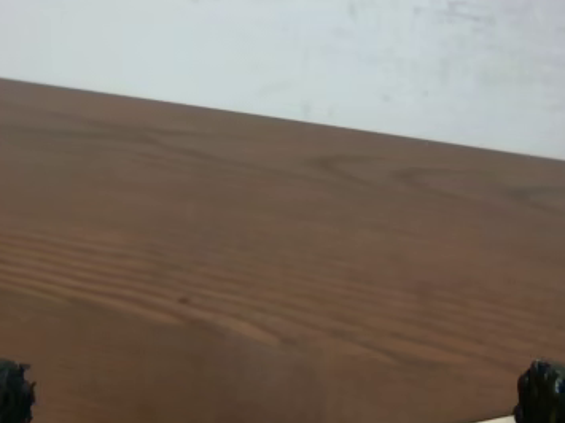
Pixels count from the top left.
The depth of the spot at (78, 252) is 14.7 in.
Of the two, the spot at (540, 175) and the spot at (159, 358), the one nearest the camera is the spot at (159, 358).
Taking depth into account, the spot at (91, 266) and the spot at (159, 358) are 3.9 in apart.
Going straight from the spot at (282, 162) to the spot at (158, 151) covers 4.9 in.
